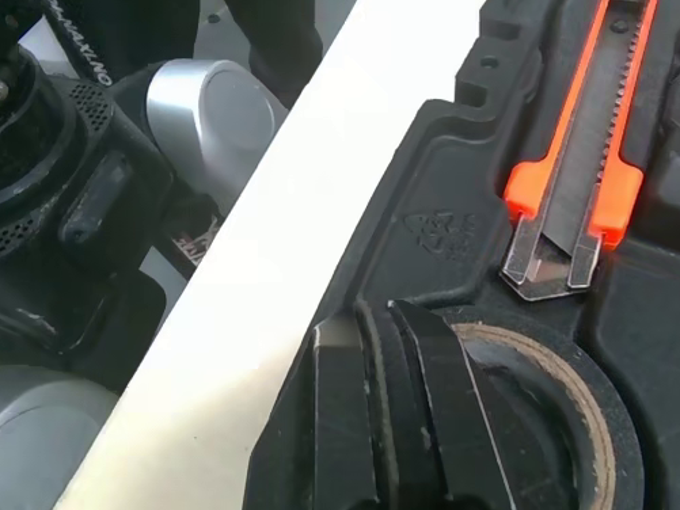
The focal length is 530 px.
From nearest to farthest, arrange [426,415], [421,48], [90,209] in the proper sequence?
[426,415], [421,48], [90,209]

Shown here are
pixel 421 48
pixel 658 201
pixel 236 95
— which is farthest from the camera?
pixel 236 95

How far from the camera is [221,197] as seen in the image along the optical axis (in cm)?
35.9

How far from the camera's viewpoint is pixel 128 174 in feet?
0.86

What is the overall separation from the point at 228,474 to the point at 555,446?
71mm

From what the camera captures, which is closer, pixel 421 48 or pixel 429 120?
pixel 429 120

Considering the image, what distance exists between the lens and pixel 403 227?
0.386 feet

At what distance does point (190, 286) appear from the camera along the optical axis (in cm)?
14.6

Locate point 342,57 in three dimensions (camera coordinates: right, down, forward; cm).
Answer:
(0.1, -7.2, 19.6)

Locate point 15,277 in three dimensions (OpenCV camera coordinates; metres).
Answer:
(-0.137, 0.009, 0.226)

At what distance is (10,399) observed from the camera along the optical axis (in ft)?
0.72

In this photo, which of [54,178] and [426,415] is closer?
[426,415]

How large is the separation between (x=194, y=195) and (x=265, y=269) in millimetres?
221

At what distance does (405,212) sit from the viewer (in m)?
0.12

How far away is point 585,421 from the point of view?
0.279 feet

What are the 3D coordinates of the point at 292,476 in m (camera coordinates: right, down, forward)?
(-0.005, 0.025, 0.060)

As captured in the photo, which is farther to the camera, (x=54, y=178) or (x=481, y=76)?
(x=54, y=178)

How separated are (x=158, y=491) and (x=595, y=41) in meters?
0.16

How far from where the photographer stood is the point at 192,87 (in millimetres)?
315

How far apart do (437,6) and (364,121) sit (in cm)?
7.0

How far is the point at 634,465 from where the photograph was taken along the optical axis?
0.08m

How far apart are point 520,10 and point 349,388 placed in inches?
5.08

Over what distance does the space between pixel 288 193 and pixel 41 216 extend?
0.13 m
